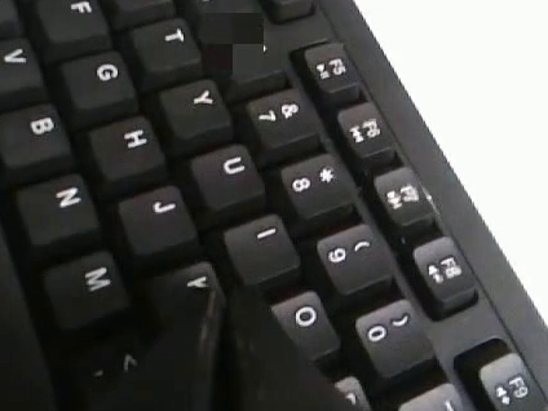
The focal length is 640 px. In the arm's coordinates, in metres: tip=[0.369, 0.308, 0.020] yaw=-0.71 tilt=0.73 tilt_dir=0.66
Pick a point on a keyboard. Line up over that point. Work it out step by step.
Keyboard: pixel (84, 114)
Where the gripper would land: (212, 372)
Offset right in the image ≈ -0.030 m
Offset up in the image ≈ 0.057 m
Image right, in the arm's axes = (cos(yaw), sin(yaw)) = (cos(-0.71), sin(-0.71)) = (0.758, -0.652)
Image up, in the arm's axes = (-sin(yaw), cos(yaw)) = (0.652, 0.758)
Move = offset right × image right + offset up × image up = -0.030 × (0.758, -0.652) + 0.057 × (0.652, 0.758) = (0.014, 0.063) m
Target = tip + move = (0.369, 0.308) + (0.014, 0.063) = (0.383, 0.371) m
Length of the move = √(0.014² + 0.063²) = 0.065 m
Lined up before the move (within 0.02 m)? 0.065 ≥ 0.02, so no
